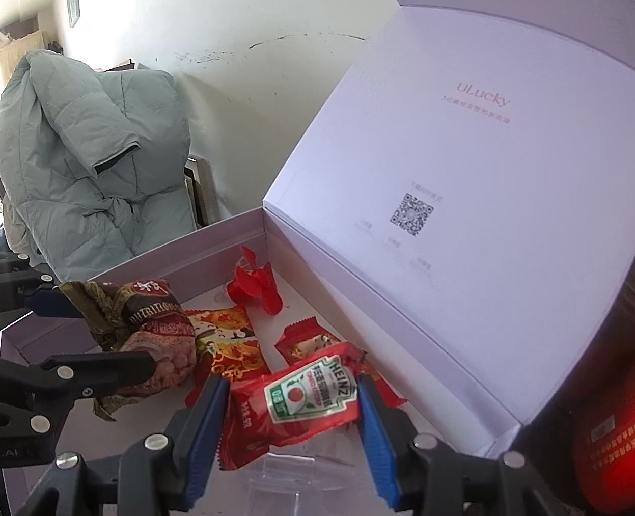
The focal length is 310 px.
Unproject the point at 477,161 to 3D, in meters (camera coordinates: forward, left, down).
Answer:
(0.145, -0.085, -0.053)

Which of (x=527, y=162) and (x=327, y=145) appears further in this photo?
(x=327, y=145)

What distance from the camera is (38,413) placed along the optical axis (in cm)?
6.3

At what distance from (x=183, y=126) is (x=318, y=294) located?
0.615 m

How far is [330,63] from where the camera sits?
0.379m

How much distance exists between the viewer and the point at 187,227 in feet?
2.331

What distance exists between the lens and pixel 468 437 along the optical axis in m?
0.134

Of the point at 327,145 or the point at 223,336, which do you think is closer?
the point at 223,336

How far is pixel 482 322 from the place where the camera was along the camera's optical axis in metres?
0.129

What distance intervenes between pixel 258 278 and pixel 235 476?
13.1 cm

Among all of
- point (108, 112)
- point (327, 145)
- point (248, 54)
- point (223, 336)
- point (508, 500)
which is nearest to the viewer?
point (508, 500)

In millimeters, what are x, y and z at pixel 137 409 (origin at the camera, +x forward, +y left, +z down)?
(155, 112, 92)

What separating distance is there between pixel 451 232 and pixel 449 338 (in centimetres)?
5.2

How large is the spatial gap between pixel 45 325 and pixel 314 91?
439mm

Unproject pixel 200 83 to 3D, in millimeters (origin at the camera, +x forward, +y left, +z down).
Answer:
(589, 246, -400)

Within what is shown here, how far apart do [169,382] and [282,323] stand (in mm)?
95

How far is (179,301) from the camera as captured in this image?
0.223 metres

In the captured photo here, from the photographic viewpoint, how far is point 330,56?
0.372 m

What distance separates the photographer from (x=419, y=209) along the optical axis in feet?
0.525

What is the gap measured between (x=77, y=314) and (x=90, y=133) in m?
0.549

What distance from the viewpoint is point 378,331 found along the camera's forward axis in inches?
6.86

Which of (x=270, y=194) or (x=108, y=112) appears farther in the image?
(x=108, y=112)

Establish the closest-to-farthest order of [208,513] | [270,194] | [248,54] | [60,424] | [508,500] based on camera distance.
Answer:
[508,500] → [60,424] → [208,513] → [270,194] → [248,54]
